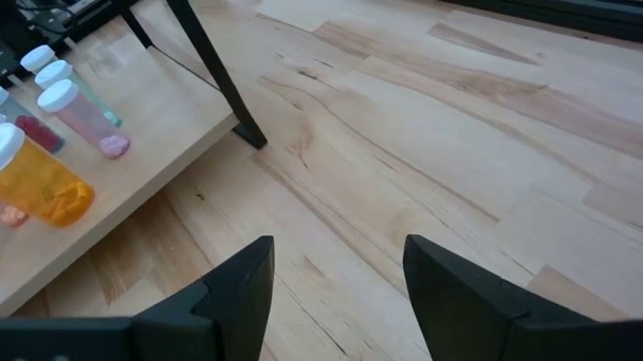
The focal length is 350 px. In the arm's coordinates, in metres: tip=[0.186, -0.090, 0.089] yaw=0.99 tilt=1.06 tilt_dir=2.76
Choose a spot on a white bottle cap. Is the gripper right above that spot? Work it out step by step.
White bottle cap: at (56, 72)
Spot straight below the gripper: (387, 336)
Offset right in the picture: about -0.205 m
Offset up in the picture: about 0.178 m
Picture right, in the arm's axes = (cos(yaw), sin(yaw)) = (cos(0.99), sin(0.99)) = (0.549, 0.836)
Picture up, in the arm's axes = (-sin(yaw), cos(yaw)) = (-0.836, 0.549)
Move = offset right * picture right + offset up * picture up = -0.205 * (0.549, 0.836) + 0.178 * (-0.836, 0.549) = (-0.261, -0.074) m
Target = tip + move = (0.186, -0.090) + (-0.261, -0.074) = (-0.075, -0.164) m
Distance to move = sqrt((-0.261)^2 + (-0.074)^2) = 0.271 m
Lined up (within 0.02 m)? 0.271 >= 0.02, so no
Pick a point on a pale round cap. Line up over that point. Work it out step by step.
Pale round cap: at (58, 95)
Spot straight below the gripper: (387, 336)
Offset right in the picture: about -0.187 m
Offset up in the picture: about 0.144 m
Picture right, in the arm's axes = (cos(yaw), sin(yaw)) = (cos(0.99), sin(0.99)) = (0.549, 0.836)
Picture up, in the arm's axes = (-sin(yaw), cos(yaw)) = (-0.836, 0.549)
Move = offset right * picture right + offset up * picture up = -0.187 * (0.549, 0.836) + 0.144 * (-0.836, 0.549) = (-0.223, -0.077) m
Target = tip + move = (0.186, -0.090) + (-0.223, -0.077) = (-0.037, -0.167) m
Distance to move = sqrt((-0.223)^2 + (-0.077)^2) = 0.236 m
Lined up before the move (within 0.02 m)? 0.236 >= 0.02, so no
